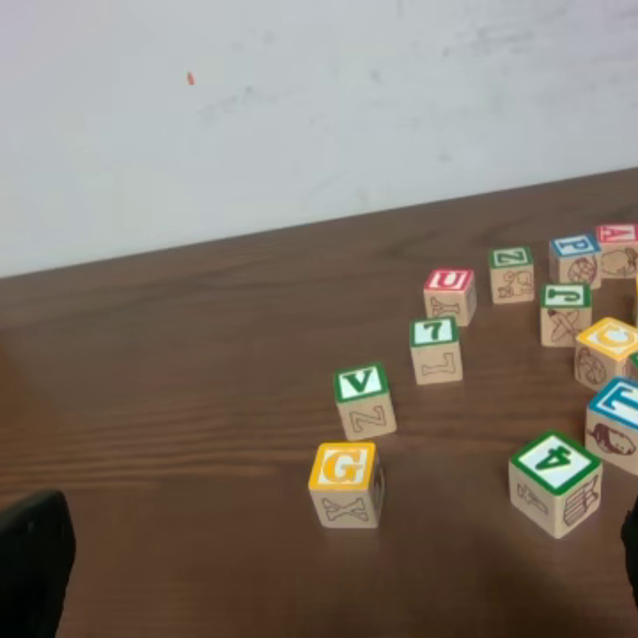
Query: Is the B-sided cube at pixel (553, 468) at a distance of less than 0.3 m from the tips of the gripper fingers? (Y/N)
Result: Y.
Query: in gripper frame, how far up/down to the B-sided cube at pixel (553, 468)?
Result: Down: 0.100 m.
